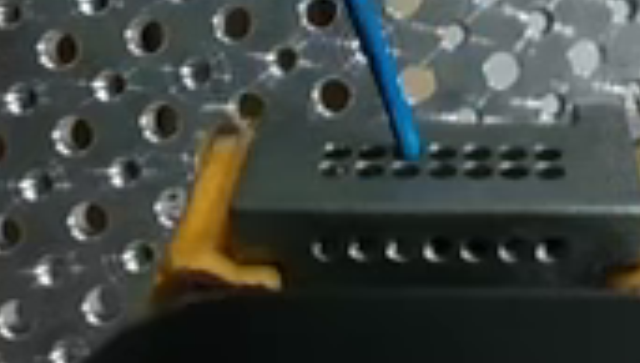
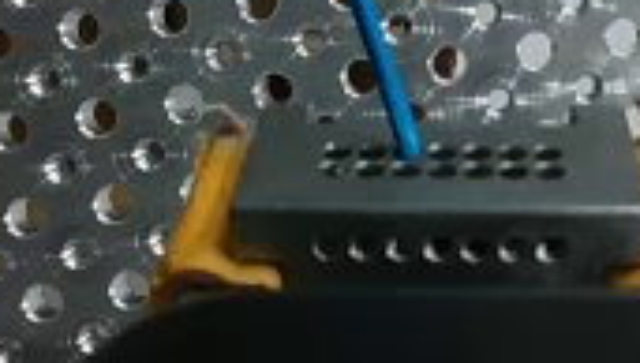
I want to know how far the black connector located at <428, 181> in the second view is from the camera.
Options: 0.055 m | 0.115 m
0.115 m
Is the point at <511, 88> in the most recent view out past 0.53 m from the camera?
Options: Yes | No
No
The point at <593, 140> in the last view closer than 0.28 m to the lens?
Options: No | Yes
Yes
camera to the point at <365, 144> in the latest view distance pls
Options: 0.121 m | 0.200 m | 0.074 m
0.121 m
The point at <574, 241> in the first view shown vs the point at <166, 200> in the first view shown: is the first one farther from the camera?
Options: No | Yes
No
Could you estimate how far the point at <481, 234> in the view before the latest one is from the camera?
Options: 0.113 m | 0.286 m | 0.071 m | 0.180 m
0.113 m
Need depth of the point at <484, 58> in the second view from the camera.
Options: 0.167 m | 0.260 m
0.260 m
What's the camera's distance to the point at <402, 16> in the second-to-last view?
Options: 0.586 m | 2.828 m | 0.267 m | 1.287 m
0.267 m
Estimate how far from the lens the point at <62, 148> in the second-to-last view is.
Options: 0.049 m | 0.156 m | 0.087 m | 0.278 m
0.278 m
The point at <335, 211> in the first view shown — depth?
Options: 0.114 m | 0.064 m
0.114 m
